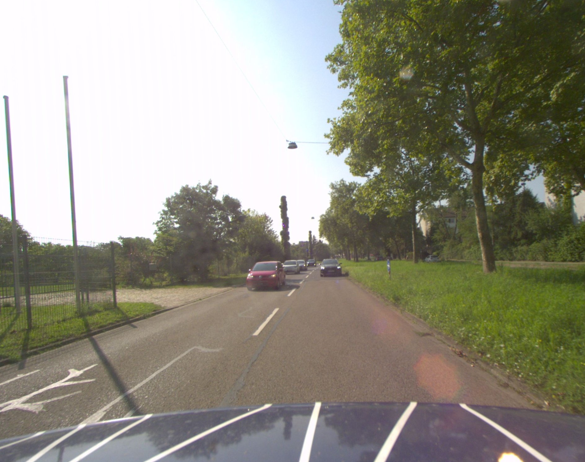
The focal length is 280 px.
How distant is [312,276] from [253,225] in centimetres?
2866

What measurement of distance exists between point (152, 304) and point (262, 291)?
5.10 m

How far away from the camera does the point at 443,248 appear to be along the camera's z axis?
212 feet

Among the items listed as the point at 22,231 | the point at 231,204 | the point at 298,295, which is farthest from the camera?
the point at 22,231

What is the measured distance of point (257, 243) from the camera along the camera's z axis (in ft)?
136

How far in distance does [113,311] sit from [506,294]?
1093cm

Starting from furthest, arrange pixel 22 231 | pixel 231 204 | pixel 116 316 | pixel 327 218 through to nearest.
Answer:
pixel 327 218
pixel 22 231
pixel 231 204
pixel 116 316

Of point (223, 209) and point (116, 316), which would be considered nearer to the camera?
point (116, 316)

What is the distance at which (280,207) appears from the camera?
148 feet

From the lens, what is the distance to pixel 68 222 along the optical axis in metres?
8.51

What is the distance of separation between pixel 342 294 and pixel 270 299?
10.2 feet

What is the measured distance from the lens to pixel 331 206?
5918cm

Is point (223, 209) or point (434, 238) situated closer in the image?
point (223, 209)

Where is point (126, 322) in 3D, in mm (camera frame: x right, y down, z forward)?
(-4347, 2436, 7685)

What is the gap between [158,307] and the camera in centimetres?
1061

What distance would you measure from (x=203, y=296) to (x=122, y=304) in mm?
3097

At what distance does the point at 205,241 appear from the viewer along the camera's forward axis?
22.1 meters

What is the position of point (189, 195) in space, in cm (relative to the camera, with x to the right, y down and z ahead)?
(-842, -288, 2493)

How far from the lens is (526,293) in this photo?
18.9 feet

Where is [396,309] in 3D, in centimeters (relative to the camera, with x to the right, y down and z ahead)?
(297, 222, 757)

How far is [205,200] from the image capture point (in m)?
24.1

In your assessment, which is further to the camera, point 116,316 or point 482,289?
point 116,316

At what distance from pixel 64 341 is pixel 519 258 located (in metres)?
44.7
